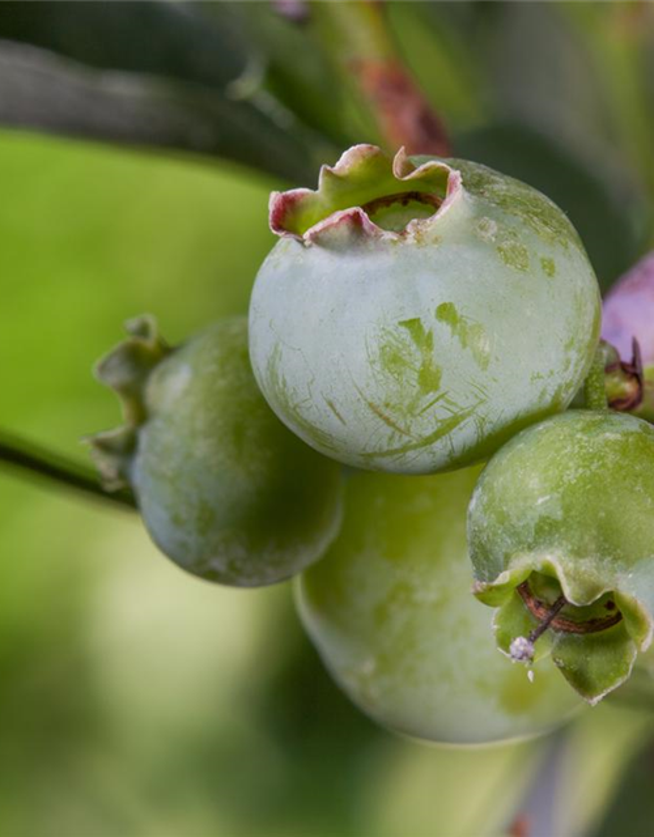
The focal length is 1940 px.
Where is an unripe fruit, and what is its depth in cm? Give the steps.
Pixel: (420, 310)
Opposite edges: (250, 323), (598, 297)
Apparent size = √((598 − 250)² + (323 − 297)²) = 349 px
Actual size ≈ 1.3 cm
Distance from the camera = focal length × actual size / apparent size = 1940 × 1.3 / 349 = 7.2 cm
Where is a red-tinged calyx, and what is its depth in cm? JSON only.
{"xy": [366, 198], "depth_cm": 7.4}
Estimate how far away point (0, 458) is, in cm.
9.3
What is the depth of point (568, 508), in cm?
6.8
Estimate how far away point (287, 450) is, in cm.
8.6
